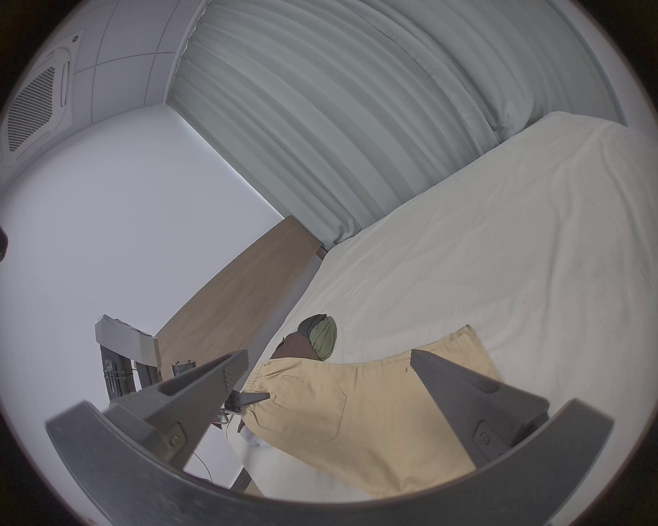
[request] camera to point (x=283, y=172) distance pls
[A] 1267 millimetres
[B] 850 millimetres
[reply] A
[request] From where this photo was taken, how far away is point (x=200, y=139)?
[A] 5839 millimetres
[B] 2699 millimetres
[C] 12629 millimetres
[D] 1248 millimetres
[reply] D
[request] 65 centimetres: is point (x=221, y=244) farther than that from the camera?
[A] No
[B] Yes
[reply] B
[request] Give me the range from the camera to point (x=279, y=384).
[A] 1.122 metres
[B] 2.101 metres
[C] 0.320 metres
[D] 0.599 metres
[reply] C
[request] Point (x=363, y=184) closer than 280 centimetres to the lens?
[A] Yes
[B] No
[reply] A
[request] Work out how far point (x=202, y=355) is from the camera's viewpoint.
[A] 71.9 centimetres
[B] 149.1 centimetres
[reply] A
